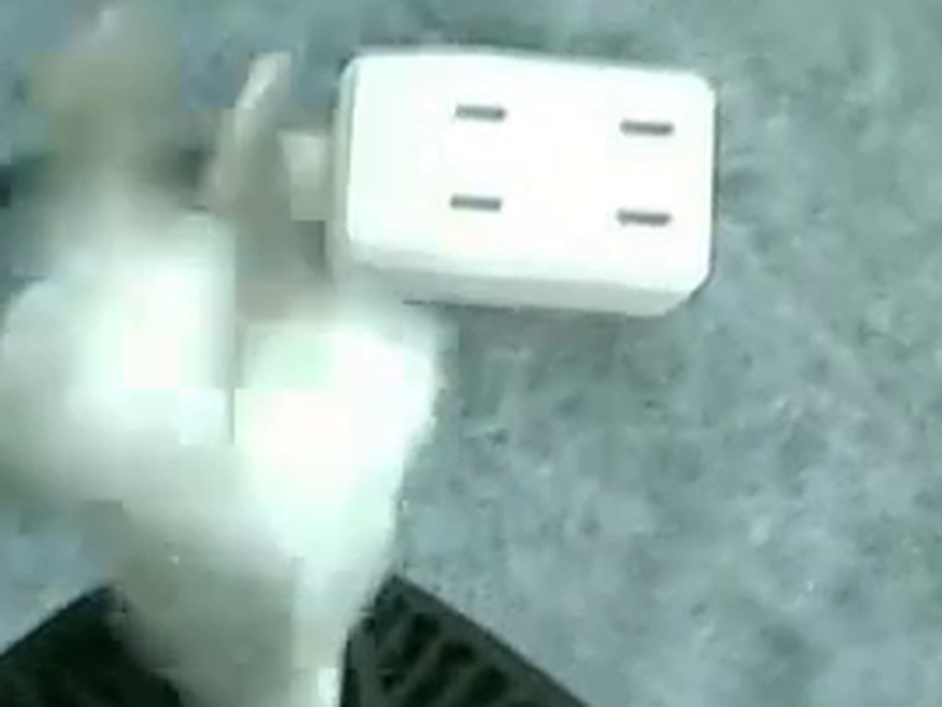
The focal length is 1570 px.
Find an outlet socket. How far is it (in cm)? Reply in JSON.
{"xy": [527, 183], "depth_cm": 19.8}
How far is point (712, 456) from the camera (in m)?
0.211
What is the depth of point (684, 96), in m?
0.205
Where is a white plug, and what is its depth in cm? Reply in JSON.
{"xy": [225, 404], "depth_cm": 10.2}
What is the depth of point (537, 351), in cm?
21.1
